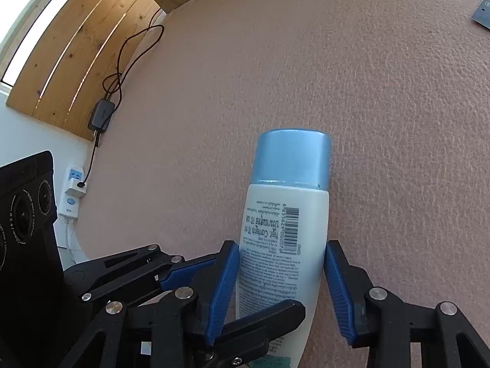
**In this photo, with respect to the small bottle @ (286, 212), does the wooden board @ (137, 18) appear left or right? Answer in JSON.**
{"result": "left"}

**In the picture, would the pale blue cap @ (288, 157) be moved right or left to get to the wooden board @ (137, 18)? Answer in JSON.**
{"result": "left"}

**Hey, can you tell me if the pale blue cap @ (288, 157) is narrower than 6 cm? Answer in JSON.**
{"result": true}

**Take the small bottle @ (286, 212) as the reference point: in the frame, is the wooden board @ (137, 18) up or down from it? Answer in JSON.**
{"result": "up"}

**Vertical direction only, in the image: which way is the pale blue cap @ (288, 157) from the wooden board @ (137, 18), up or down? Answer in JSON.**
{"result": "down"}

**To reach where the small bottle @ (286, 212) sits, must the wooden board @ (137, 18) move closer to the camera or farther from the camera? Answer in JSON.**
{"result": "closer"}

